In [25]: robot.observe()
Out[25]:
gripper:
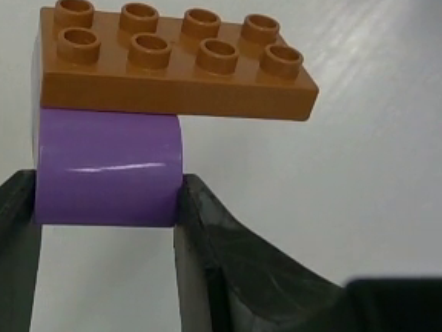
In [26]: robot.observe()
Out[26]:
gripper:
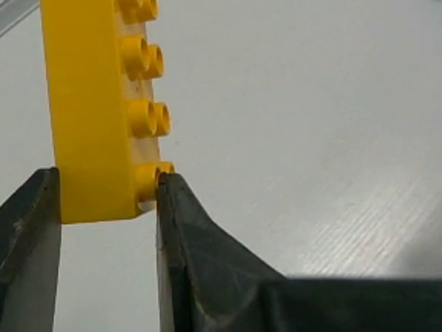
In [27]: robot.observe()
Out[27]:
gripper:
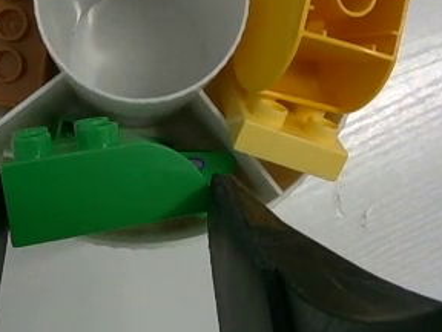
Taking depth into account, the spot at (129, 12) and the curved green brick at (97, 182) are 113 mm apart.
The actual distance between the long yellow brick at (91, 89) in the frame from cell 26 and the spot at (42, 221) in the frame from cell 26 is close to 39 mm.
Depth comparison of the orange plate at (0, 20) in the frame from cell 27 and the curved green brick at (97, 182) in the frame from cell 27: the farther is the orange plate.
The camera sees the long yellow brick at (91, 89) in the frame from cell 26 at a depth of 141 mm.
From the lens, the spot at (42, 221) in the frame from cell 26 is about 116 mm away.
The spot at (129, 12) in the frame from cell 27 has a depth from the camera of 227 mm.
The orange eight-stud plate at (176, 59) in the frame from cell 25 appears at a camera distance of 133 mm.
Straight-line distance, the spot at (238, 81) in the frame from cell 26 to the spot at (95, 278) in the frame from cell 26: 191 mm.
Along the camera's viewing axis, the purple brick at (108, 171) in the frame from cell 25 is 120 mm out.
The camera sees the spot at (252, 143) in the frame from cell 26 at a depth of 461 mm.
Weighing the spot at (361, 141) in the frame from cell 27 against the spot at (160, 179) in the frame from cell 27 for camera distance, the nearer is the spot at (160, 179) in the frame from cell 27.
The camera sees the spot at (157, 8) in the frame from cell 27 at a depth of 226 mm.
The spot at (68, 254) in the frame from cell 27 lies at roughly 277 mm from the camera.
